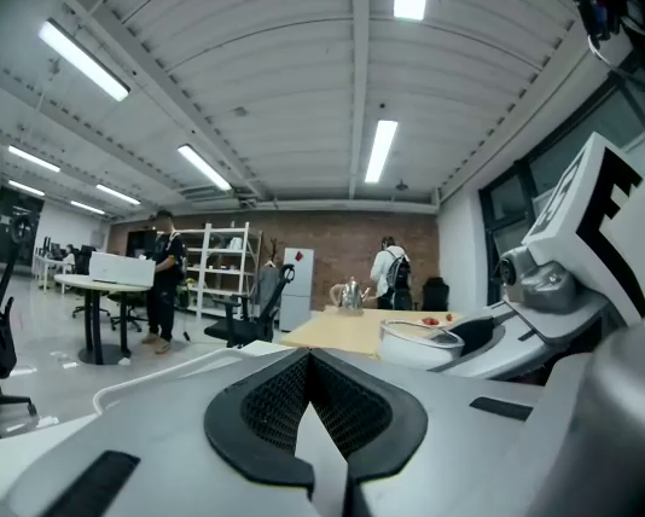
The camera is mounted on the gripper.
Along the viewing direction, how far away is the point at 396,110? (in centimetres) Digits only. 165.2
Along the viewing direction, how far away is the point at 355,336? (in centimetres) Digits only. 64.3
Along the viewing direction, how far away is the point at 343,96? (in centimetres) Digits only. 153.5
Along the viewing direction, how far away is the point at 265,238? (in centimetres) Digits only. 377.3
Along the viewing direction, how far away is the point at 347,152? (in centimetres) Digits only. 248.1
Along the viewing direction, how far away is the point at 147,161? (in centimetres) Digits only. 223.1
